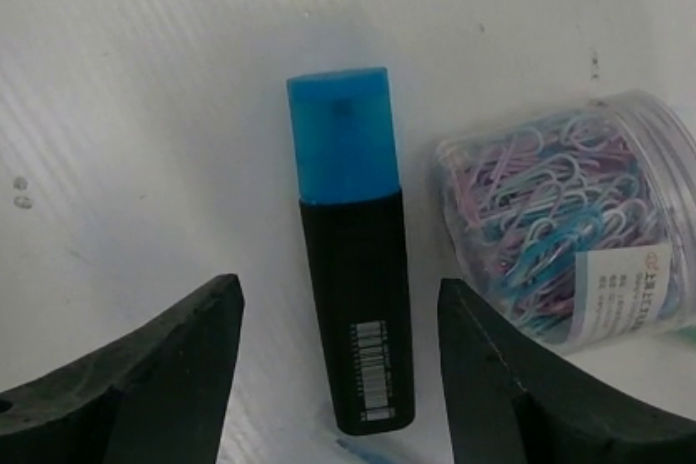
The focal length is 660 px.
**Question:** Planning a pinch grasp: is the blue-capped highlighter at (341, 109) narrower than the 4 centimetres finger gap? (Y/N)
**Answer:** Y

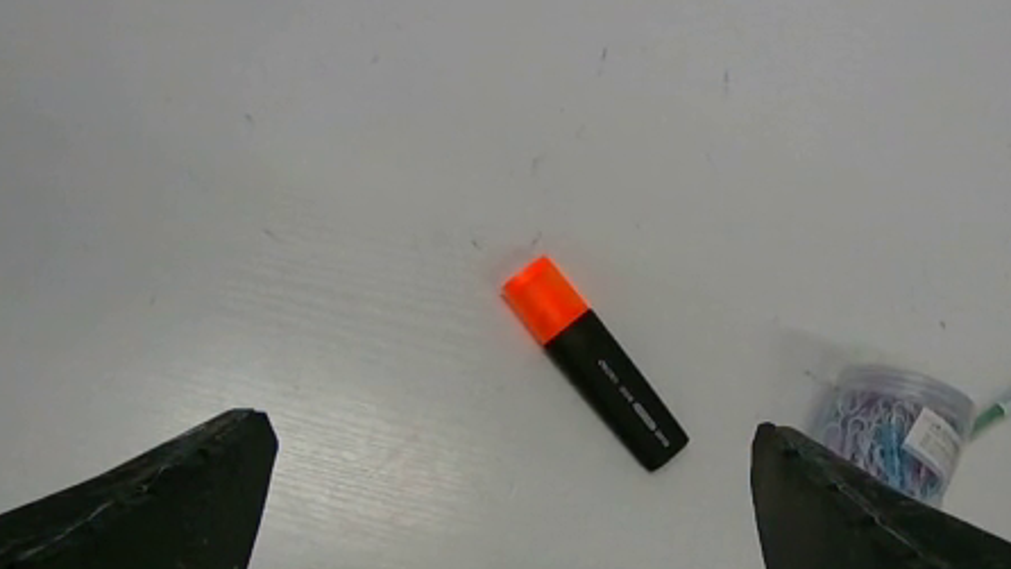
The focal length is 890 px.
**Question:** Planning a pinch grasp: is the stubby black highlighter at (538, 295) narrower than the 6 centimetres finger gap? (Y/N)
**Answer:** Y

